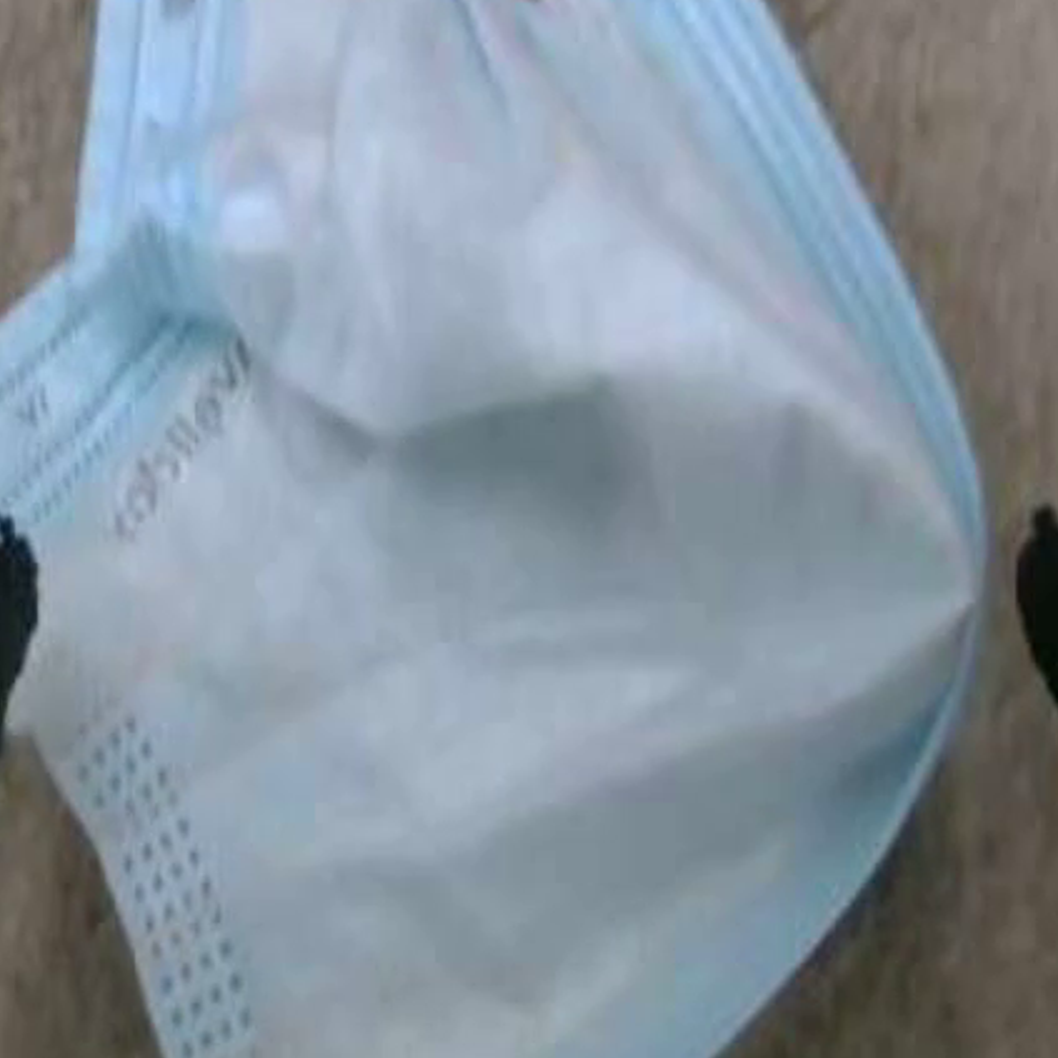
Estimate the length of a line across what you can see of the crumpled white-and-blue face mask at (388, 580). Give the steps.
Physical size ≈ 10.5 cm
Edge pixels: (40, 756), (919, 314)
Size in pixels = sqrt((919 - 40)^2 + (756 - 314)^2) = 984 px
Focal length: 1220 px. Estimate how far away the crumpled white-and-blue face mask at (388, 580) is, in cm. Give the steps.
Depth = focal length * physical size / size in pixels = 1220 * 10.5 / 984 = 13.0 cm
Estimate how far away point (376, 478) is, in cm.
13.6
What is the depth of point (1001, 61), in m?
0.16
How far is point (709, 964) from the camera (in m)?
0.13
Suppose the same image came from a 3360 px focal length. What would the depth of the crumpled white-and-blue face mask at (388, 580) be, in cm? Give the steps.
Depth = focal length * physical size / size in pixels = 3360 * 10.5 / 984 = 35.9 cm
